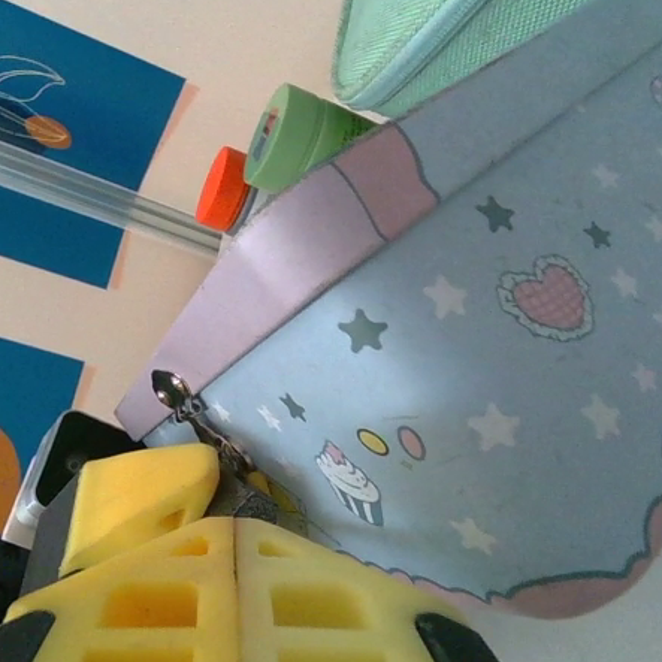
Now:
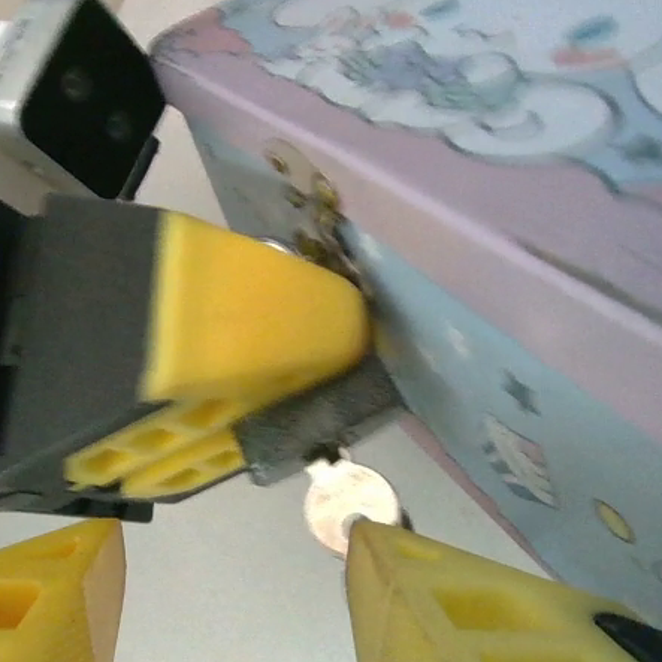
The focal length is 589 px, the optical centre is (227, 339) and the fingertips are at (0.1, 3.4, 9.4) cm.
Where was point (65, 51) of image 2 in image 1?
[59, 446]
